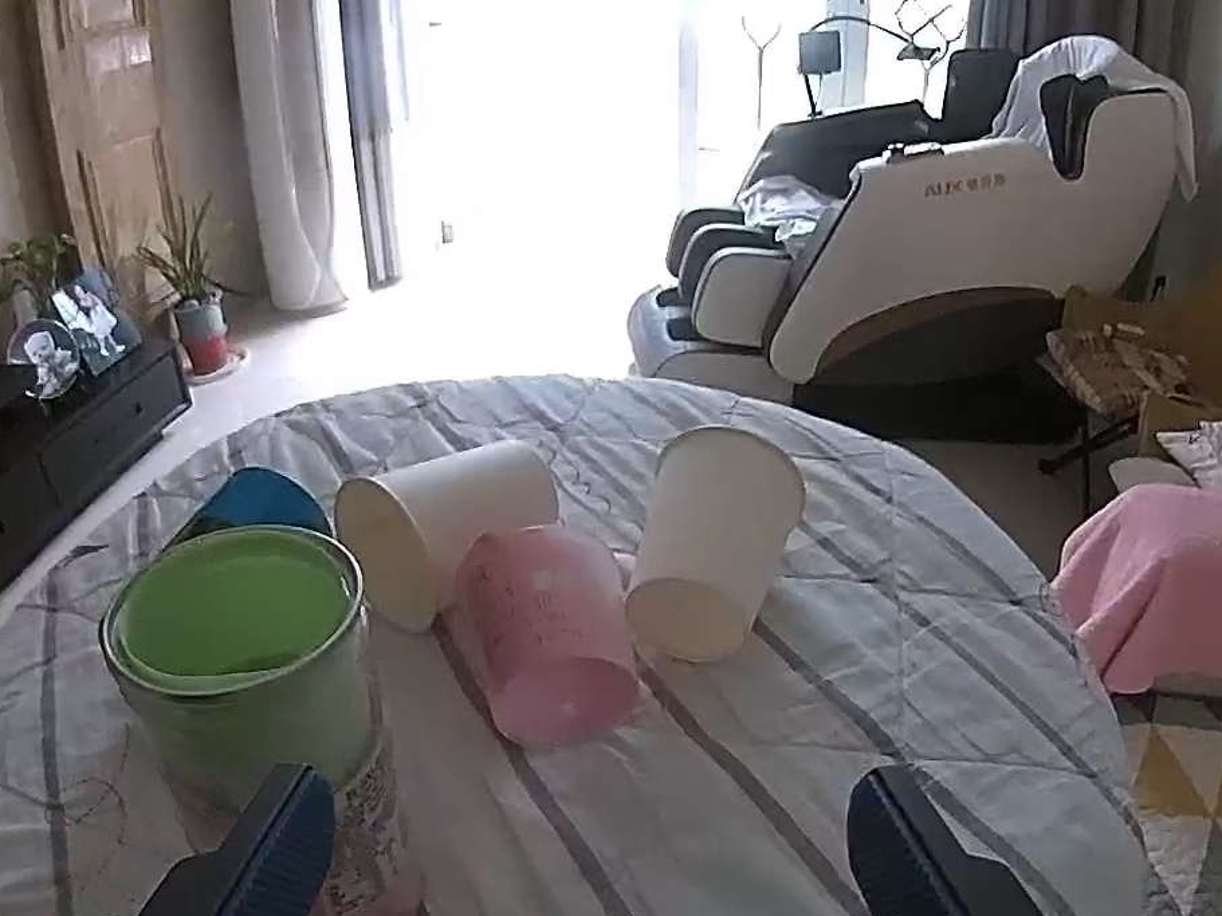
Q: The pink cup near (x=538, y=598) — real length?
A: roughly 83 mm
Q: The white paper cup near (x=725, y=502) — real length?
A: roughly 104 mm
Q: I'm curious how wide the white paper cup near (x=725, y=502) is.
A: roughly 59 mm
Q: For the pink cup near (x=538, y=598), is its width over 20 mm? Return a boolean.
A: true
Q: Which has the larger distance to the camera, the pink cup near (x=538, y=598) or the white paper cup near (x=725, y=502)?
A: the white paper cup
